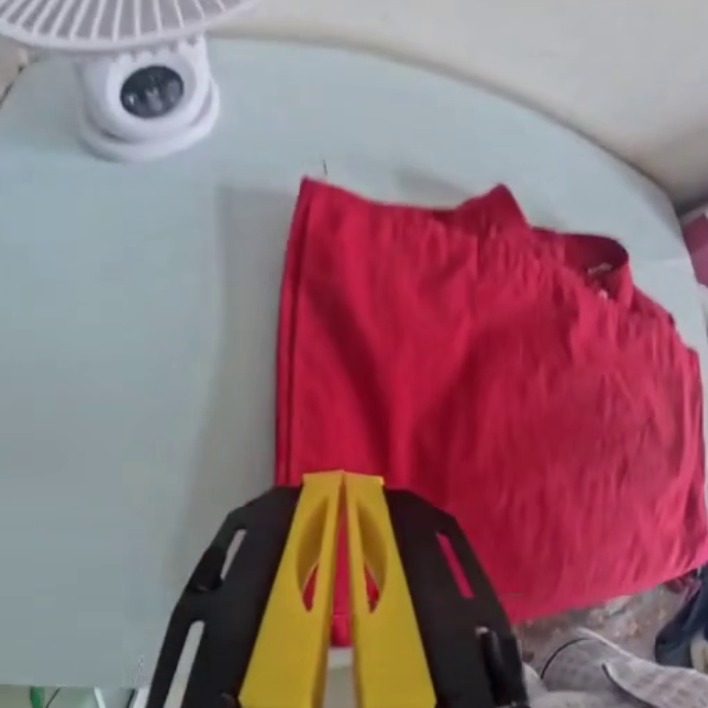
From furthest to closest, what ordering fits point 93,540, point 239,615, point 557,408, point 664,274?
point 664,274 → point 557,408 → point 93,540 → point 239,615

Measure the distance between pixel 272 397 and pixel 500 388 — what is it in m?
0.163

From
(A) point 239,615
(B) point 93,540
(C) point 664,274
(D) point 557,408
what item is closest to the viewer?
(A) point 239,615

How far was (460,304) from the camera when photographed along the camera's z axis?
0.960 feet

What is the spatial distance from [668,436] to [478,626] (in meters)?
0.414

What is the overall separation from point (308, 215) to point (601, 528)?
343 millimetres

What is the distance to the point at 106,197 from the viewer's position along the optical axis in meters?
0.246

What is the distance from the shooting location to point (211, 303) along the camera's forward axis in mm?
250

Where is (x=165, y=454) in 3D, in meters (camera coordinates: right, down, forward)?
(-0.116, 0.056, 0.218)

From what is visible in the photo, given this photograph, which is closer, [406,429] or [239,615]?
[239,615]

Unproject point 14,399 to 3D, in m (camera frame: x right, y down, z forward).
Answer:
(-0.215, 0.011, 0.194)

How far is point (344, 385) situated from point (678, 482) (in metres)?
0.384

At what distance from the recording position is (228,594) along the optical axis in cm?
6.8

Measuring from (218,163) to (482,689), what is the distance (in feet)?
1.087

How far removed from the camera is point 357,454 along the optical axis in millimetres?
246

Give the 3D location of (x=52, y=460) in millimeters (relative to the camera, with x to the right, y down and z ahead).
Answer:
(-188, 52, 193)

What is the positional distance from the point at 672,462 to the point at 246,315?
0.438 m

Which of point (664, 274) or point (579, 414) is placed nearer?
point (579, 414)

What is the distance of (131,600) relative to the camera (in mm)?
186

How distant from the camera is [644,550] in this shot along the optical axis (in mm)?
295

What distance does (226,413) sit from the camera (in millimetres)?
236

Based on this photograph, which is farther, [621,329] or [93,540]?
[621,329]

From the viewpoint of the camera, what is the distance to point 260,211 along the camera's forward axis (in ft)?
0.908
